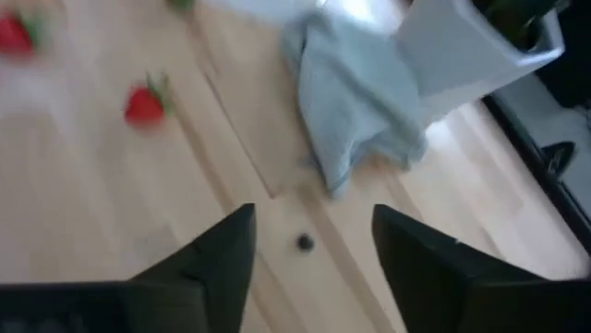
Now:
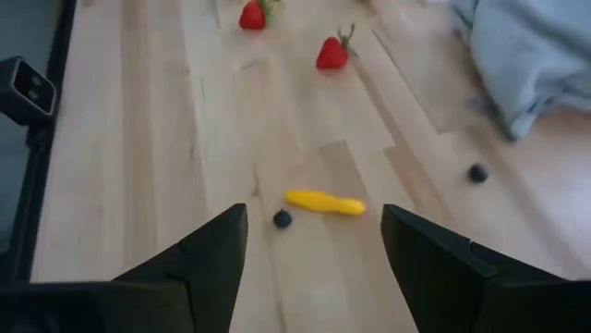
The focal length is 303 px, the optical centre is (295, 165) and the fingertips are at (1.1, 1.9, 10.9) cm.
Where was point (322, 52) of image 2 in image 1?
[130, 105]
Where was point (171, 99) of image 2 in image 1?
out of view
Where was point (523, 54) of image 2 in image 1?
[342, 119]
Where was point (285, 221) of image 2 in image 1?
out of view
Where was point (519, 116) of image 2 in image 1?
[338, 184]
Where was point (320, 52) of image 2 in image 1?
[128, 103]
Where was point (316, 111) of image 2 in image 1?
[127, 180]
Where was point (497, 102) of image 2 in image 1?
[321, 164]
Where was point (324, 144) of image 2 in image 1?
[143, 231]
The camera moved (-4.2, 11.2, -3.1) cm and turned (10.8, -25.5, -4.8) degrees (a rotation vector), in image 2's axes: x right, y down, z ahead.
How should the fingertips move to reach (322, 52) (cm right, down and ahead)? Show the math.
In image 1: (130, 105)
Lens distortion: small
With the camera's turn undone = (130, 105) rotated by (-10.8, 25.5, 4.8) degrees = (283, 161)
Disparity in y = 161 - 52 = 109 px
Pixels from centre = 161 - 165 = -4 px
Depth = (focal length · move down - pixels from centre · move ahead) / disparity = (303 · 11.2 - (-4) · (-3.1)) / 109 = (3393.6 - 12.4) / 109 = 3381.2 / 109 = 31.0 cm
Right of the camera = (x - centre x) · depth / focal length = (322 - 295) · 31.0 / 303 = 2.8 cm
Down from the camera = (y - centre y) · depth / focal length = (52 - 165) · 31.0 / 303 = -11.6 cm
Offset = (right, down, depth) - fingertips = (2.8, -11.6, 31.0) - (1.1, 1.9, 10.9) = (1.7, -13.5, 20.1) cm
Would the fingertips close on that exact spot? no
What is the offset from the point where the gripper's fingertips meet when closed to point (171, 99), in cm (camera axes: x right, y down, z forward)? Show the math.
In image 1: out of view, so can't triangulate
Depth by eye ≈ 31.6 cm
Right of the camera = (x - centre x) · depth / focal length = (171 - 295) · 31.6 / 303 = -12.9 cm
Down from the camera = (y - centre y) · depth / focal length = (99 - 165) · 31.6 / 303 = -6.9 cm
Offset = (right, down, depth) - fingertips = (-12.9, -6.9, 31.6) - (1.1, 1.9, 10.9) = (-14.0, -8.8, 20.7) cm
Would the fingertips close on that exact spot? no
